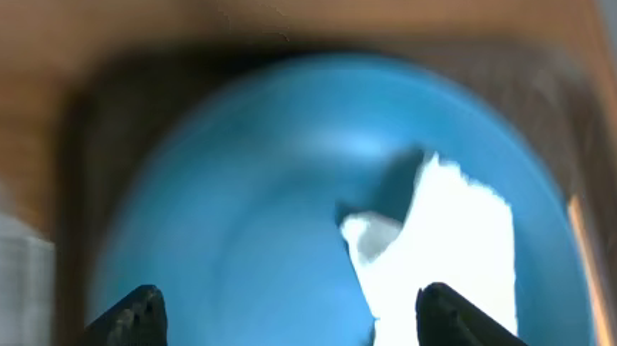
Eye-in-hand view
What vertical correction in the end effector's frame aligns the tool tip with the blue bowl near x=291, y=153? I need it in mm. The gripper should go 31mm down.
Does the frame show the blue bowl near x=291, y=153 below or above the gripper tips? In the frame, the blue bowl near x=291, y=153 is above the gripper tips.
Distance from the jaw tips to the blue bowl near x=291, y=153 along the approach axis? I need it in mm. The blue bowl near x=291, y=153 is 131mm ahead.
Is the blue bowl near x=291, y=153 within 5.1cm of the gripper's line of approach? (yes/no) yes
